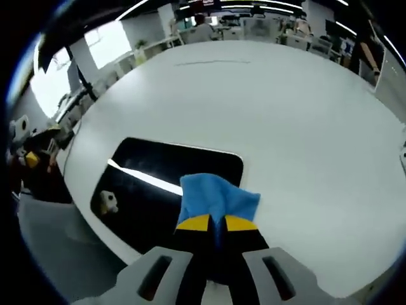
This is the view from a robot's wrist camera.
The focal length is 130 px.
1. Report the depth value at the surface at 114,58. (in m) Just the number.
2.929
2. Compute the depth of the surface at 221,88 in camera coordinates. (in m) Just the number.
0.277
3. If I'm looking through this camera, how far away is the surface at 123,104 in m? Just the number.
0.351
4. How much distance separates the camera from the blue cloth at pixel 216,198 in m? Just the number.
0.110
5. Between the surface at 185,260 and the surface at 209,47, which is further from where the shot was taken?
surface at 209,47
